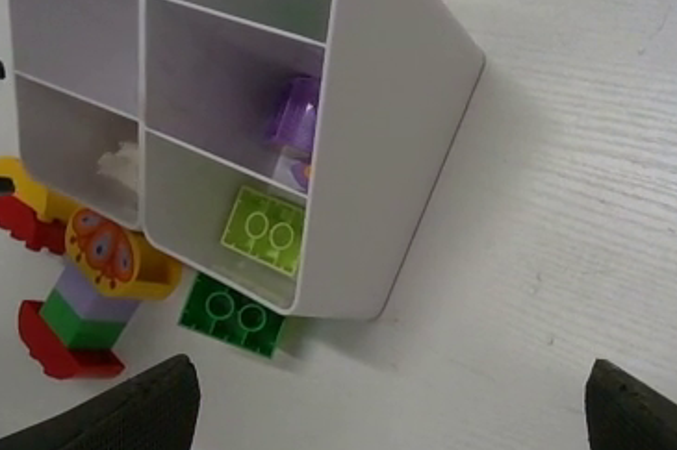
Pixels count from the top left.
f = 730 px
Q1. Would the green brick at [78, 332] have to shift to the right or to the left to be centred horizontally in the shot?
A1. right

Q2. Does the red lego at [62, 363] have to be pushed rightward to align with the gripper, assuming the gripper remains in place?
A2. yes

Q3. Moving forward 0.076 meters, would the gripper's fingertips go farther than the red lego at [62, 363]?
A3. no

Q4. Assess: does a 0.1 meters forward motion of the gripper take the fingertips past the green brick at [78, 332]?
A4. no

